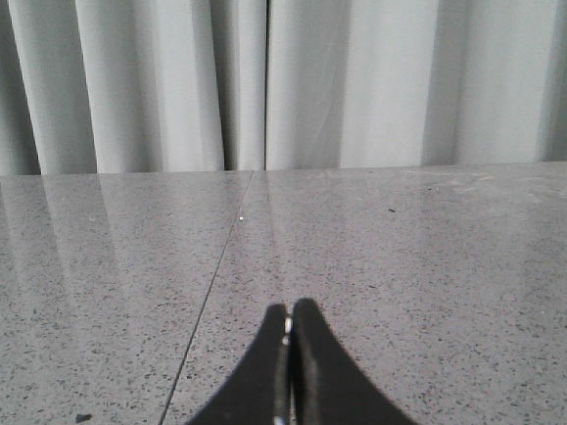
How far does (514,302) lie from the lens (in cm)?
33.5

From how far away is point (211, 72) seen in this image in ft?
2.19

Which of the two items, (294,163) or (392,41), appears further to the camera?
(294,163)

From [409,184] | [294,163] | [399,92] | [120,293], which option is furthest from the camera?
[294,163]

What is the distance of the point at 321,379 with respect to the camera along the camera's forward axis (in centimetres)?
7.9

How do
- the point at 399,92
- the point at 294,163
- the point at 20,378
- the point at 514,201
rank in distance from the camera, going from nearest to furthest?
the point at 20,378 < the point at 514,201 < the point at 399,92 < the point at 294,163

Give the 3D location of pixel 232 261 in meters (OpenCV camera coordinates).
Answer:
(-0.044, 0.042, 0.413)

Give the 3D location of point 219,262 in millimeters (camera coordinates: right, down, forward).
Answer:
(-54, 43, 413)

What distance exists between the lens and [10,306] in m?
0.36

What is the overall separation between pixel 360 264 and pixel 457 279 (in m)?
0.07

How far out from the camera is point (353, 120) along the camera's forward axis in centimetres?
69.8

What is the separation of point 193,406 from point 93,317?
0.403 ft

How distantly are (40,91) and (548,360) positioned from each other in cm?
68.9

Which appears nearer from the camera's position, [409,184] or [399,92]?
[409,184]

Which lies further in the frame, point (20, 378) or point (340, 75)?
point (340, 75)

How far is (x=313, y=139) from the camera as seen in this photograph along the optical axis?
706 mm

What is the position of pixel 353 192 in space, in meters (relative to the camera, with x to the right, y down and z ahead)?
(0.085, -0.025, 0.586)

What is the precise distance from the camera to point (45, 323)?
0.33m

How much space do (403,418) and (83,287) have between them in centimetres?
35.7

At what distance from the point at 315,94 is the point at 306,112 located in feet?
0.09

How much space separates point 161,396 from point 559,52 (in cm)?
64.5

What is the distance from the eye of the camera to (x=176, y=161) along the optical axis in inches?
28.02

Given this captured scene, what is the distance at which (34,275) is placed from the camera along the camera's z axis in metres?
0.40
